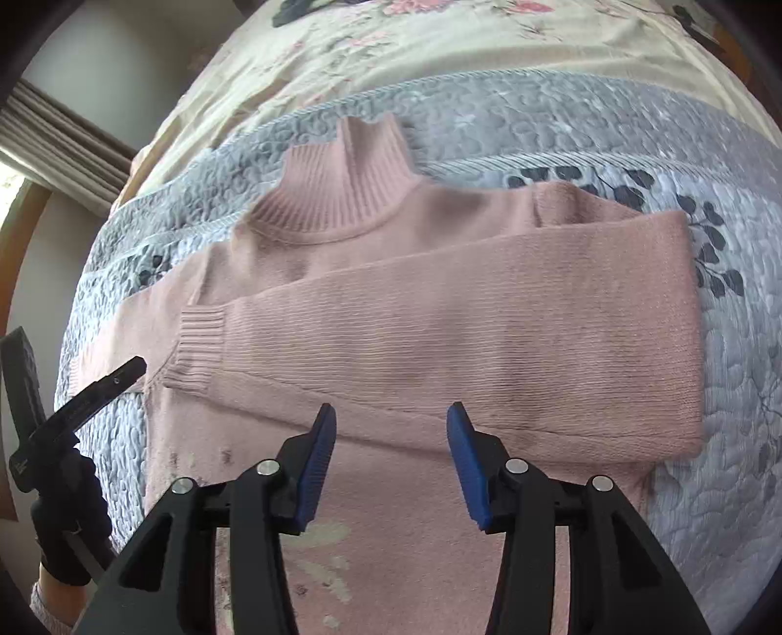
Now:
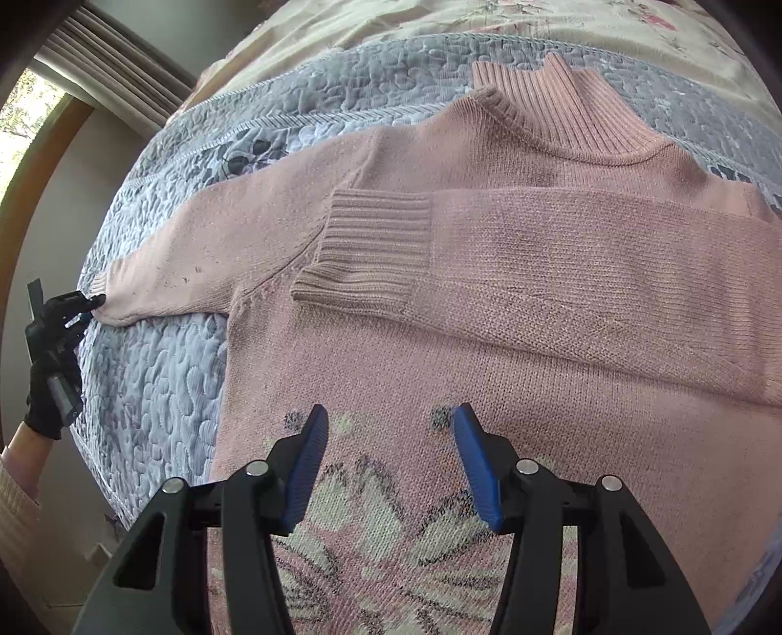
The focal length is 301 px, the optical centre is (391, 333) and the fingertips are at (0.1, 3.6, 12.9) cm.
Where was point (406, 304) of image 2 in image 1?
[207, 389]
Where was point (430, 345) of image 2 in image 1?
[222, 413]
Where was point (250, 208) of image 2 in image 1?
[150, 317]
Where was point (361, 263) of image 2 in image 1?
[194, 361]
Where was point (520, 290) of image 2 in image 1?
[260, 375]
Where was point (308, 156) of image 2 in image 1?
[176, 274]
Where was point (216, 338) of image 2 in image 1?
[141, 409]
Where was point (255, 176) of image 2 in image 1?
[153, 290]
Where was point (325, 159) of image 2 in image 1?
[184, 277]
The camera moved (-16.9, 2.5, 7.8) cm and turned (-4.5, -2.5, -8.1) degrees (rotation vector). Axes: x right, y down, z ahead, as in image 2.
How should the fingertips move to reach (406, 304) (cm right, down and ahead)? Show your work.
Same point in image 1: (207, 389)
Lens distortion: too large to triangulate
Depth by eye ≈ 16.6 cm
Right of the camera = (x − centre x) × depth / focal length = (406 − 391) × 16.6 / 301 = 0.8 cm
Down from the camera = (y − centre y) × depth / focal length = (304 − 333) × 16.6 / 301 = -1.6 cm
From the fingertips = (right, down, depth) − fingertips = (0.8, -1.6, 16.6) − (0.1, 3.6, 12.9) = (0.7, -5.2, 3.7) cm
Is that point where the fingertips would close? no
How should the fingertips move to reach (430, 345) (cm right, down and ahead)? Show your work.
Same point in image 1: (222, 413)
Lens distortion: too large to triangulate
Depth by eye ≈ 16.4 cm
Right of the camera = (x − centre x) × depth / focal length = (430 − 391) × 16.4 / 301 = 2.1 cm
Down from the camera = (y − centre y) × depth / focal length = (345 − 333) × 16.4 / 301 = 0.7 cm
From the fingertips = (right, down, depth) − fingertips = (2.1, 0.7, 16.4) − (0.1, 3.6, 12.9) = (2.0, -2.9, 3.5) cm
Is that point where the fingertips would close? no
